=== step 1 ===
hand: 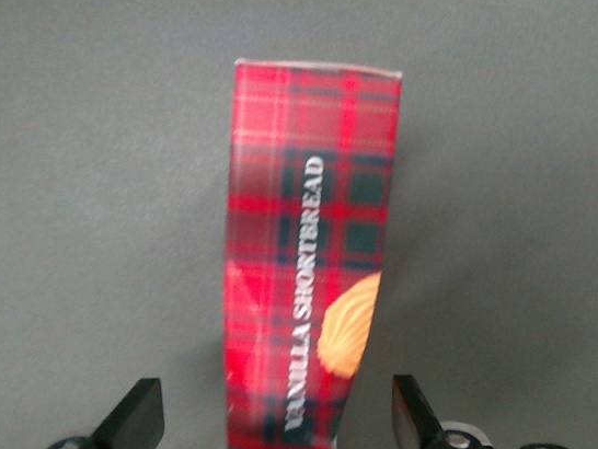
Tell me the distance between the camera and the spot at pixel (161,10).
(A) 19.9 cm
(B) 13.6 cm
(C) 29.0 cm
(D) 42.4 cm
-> (A) 19.9 cm
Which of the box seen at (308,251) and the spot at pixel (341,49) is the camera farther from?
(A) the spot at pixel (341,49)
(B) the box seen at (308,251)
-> (A) the spot at pixel (341,49)
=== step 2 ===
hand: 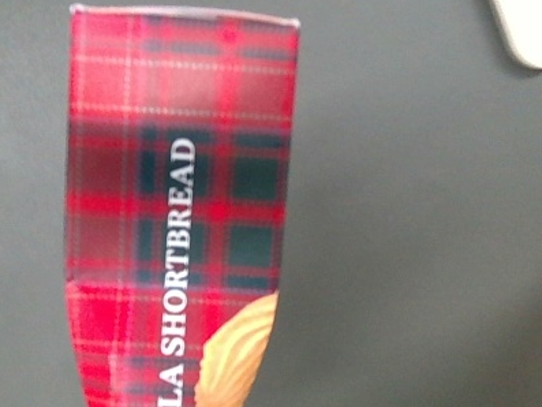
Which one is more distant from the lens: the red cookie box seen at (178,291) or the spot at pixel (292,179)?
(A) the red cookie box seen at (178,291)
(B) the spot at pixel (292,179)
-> (B) the spot at pixel (292,179)
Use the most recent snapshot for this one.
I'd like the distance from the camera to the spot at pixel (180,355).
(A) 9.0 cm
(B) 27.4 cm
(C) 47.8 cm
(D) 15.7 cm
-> (A) 9.0 cm
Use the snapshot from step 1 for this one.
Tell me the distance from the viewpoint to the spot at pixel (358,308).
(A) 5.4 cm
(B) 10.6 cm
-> (B) 10.6 cm
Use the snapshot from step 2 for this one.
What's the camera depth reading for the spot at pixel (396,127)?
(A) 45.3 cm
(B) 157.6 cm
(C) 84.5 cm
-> (A) 45.3 cm
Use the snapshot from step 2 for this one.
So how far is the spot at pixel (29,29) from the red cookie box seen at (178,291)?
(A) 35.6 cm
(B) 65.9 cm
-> (A) 35.6 cm
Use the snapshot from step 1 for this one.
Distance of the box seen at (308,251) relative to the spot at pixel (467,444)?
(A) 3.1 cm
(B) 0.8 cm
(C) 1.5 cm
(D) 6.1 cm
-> (D) 6.1 cm
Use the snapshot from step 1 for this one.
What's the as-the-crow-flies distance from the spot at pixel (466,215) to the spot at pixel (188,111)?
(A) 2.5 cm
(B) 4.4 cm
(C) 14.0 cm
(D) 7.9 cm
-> (C) 14.0 cm
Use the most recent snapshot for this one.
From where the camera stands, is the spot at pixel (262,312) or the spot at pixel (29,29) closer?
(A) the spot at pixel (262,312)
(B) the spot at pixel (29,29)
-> (A) the spot at pixel (262,312)
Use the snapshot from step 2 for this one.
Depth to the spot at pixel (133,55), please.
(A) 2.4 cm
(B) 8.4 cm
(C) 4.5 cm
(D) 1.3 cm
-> (B) 8.4 cm
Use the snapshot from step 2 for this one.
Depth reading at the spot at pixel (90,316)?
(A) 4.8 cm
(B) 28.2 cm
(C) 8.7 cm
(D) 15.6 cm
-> (C) 8.7 cm
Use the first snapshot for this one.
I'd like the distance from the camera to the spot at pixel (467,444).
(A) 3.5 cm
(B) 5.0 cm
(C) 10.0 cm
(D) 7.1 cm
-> (C) 10.0 cm
